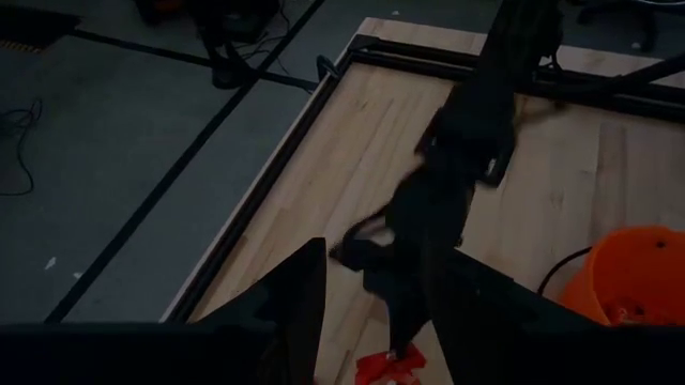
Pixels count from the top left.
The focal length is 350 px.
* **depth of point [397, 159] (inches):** 25.8
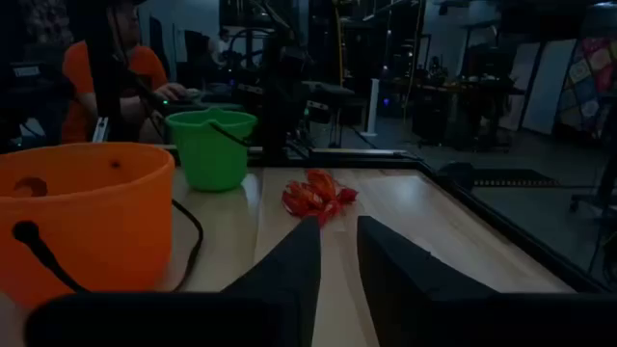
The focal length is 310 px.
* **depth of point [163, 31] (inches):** 205.0
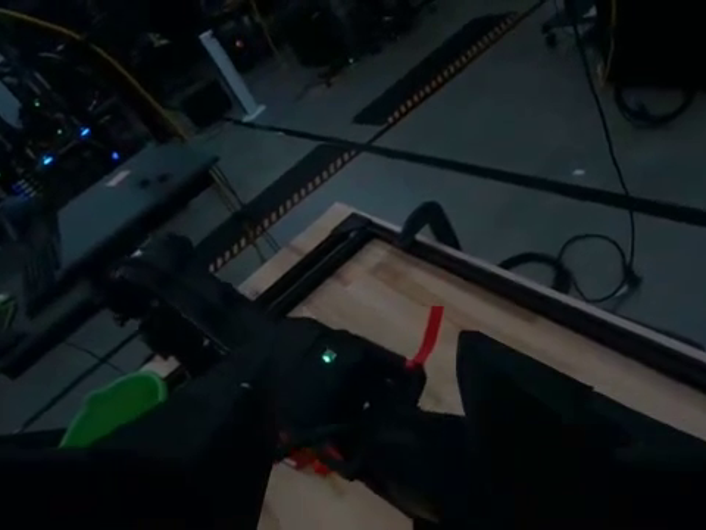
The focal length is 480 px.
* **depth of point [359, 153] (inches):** 125.6
